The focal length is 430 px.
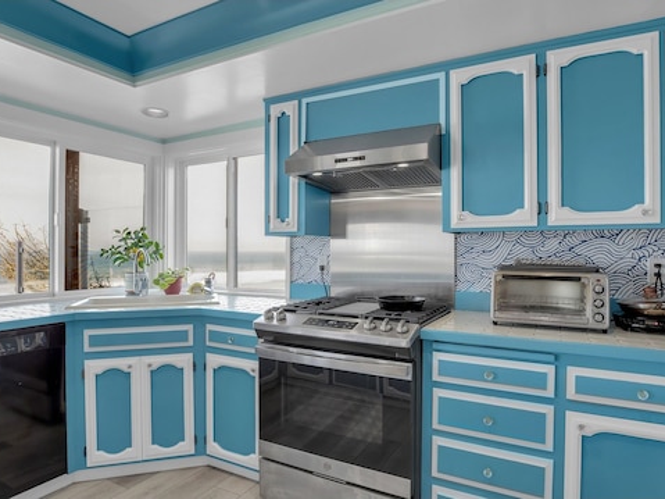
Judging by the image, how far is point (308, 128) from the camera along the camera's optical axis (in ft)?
8.49

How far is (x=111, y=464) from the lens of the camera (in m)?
2.49

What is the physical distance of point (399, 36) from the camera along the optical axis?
77.1 inches

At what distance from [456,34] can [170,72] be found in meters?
1.51

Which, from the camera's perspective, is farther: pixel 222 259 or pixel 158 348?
pixel 222 259

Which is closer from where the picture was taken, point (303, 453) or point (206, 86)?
point (303, 453)

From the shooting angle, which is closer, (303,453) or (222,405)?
(303,453)

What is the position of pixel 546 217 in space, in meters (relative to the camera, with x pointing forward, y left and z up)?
(2.02, -1.00, 0.15)

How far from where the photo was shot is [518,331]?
1825 mm

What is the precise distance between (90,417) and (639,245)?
3018 millimetres

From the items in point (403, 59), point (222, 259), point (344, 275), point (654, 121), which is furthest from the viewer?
point (222, 259)

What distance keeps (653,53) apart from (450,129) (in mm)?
871

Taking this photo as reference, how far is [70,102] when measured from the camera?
2.80 metres

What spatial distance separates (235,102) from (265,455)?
83.4 inches

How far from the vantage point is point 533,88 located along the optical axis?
2.03m

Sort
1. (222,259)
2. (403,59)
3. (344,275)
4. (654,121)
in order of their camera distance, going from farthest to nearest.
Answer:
(222,259) > (344,275) > (403,59) > (654,121)

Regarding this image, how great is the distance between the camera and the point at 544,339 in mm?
1679

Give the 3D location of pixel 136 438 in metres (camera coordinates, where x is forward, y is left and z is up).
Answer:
(2.51, 1.13, -1.10)

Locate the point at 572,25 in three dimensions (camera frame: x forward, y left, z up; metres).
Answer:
(1.87, -1.05, 0.97)

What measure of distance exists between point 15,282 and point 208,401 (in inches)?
60.4

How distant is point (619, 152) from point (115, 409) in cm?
289

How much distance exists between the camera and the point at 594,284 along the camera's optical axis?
180 cm

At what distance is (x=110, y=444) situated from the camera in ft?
8.09
